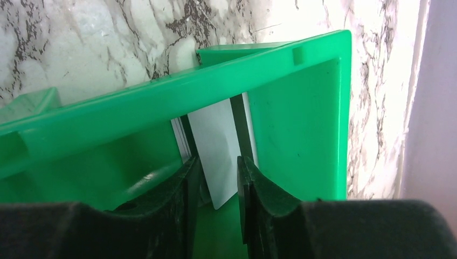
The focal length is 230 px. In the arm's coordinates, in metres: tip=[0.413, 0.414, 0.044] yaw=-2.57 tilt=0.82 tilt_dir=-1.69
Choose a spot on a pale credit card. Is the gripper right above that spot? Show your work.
Pale credit card: at (215, 133)
Spot straight below the gripper: (208, 153)
Error right in the image ≈ 0.006 m
Error up in the image ≈ 0.014 m
Image right, in the arm's axes = (cos(yaw), sin(yaw)) = (cos(-2.57), sin(-2.57)) = (-0.841, -0.541)
Image up, in the arm's axes = (-sin(yaw), cos(yaw)) = (0.541, -0.841)
Move = error right * image right + error up * image up = 0.006 * (-0.841, -0.541) + 0.014 * (0.541, -0.841) = (0.003, -0.015) m
New position = tip + move = (0.413, 0.414) + (0.003, -0.015) = (0.416, 0.399) m
Distance to move = sqrt(0.003^2 + (-0.015)^2) = 0.015 m
Lined up (within 0.02 m)? 0.015 < 0.02, so yes
